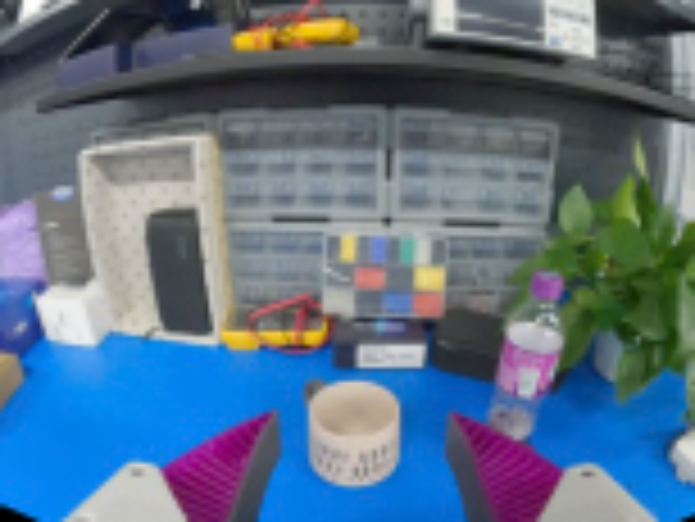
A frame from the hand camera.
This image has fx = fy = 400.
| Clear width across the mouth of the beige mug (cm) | 9 |
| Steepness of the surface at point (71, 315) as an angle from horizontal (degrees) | 88 |
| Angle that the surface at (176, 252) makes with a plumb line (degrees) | 2 |
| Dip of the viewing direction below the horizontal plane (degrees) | 21 |
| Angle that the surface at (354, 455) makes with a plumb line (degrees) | 2 |
